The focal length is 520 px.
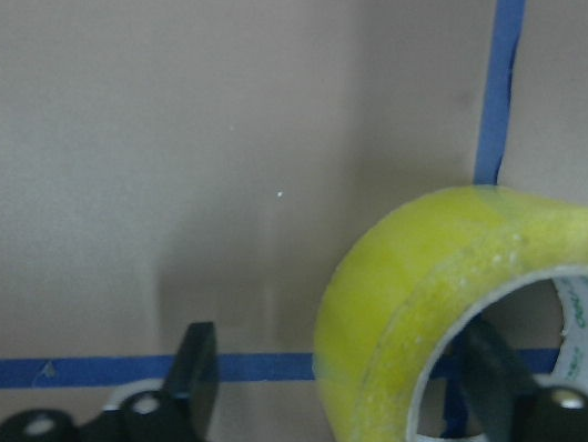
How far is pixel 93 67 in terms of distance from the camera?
14.8cm

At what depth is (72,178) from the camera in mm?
152

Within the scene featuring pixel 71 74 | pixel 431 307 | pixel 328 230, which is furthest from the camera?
pixel 328 230

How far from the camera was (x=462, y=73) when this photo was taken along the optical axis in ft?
0.54

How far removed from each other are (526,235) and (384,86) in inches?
2.54

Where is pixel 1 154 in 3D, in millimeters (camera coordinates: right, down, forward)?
(-83, -19, 148)

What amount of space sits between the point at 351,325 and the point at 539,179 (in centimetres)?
8.6

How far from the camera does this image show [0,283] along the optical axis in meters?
0.15

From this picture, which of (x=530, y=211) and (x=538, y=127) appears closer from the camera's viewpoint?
(x=530, y=211)

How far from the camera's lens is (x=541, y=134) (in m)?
0.17

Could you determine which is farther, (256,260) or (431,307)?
(256,260)

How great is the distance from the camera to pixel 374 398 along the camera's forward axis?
0.416ft

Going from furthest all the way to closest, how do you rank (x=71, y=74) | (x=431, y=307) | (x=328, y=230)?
(x=328, y=230), (x=71, y=74), (x=431, y=307)

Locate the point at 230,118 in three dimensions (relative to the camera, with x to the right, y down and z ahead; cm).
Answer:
(-1.9, -3.1, 15.6)

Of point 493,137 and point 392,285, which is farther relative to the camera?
point 493,137

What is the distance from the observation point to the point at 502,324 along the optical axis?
0.18 meters

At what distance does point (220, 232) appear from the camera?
0.531 feet

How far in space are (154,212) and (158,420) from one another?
0.233ft

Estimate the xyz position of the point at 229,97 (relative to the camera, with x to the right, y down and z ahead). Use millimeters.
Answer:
(-19, -37, 155)

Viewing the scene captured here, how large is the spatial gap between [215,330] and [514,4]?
13.9 centimetres

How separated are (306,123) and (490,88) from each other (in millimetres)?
61

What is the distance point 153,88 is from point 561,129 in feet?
0.43

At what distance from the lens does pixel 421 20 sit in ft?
0.52
